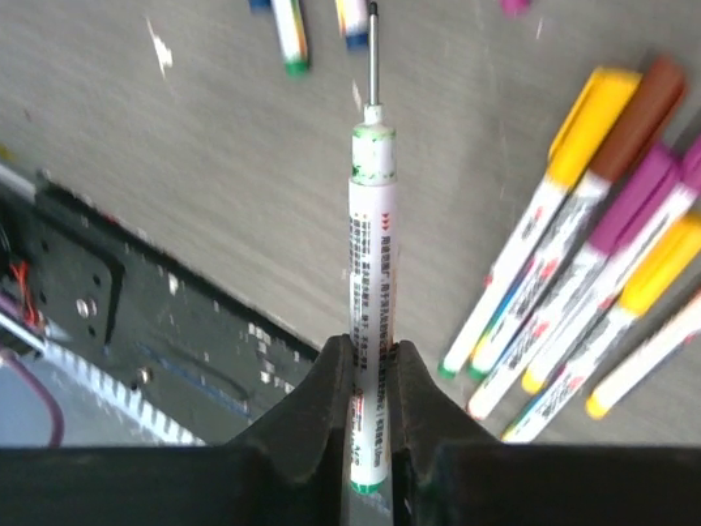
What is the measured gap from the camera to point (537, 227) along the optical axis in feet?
0.677

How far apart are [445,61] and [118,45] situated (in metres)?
0.159

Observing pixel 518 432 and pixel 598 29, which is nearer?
pixel 598 29

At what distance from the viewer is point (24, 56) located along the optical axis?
11.87 inches

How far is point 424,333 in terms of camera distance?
0.257m

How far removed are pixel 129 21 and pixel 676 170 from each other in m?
0.237

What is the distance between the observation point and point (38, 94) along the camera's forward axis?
30.8cm

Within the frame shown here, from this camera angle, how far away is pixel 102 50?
10.92 inches

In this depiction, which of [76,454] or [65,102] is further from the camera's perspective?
[65,102]

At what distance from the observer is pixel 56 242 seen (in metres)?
0.334

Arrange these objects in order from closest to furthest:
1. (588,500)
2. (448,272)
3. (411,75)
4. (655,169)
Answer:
(588,500) → (655,169) → (411,75) → (448,272)

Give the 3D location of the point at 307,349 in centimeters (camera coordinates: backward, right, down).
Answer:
(-29.4, -2.2, 4.5)

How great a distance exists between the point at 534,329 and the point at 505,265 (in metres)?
0.029

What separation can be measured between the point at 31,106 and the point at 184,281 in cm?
12.4

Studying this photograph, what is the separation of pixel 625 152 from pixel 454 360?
0.110 meters

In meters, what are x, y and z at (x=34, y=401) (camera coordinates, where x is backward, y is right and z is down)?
(-0.428, -0.235, 0.104)

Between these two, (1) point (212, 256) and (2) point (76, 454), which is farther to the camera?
(1) point (212, 256)

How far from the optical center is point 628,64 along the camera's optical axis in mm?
182

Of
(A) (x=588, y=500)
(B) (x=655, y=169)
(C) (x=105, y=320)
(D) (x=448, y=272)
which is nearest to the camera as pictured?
(A) (x=588, y=500)

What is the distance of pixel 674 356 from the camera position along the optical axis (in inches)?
8.25

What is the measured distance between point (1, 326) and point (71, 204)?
0.448 feet

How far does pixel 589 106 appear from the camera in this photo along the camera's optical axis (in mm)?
184

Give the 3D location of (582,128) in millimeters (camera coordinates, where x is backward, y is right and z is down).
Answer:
(-186, 78, -45)
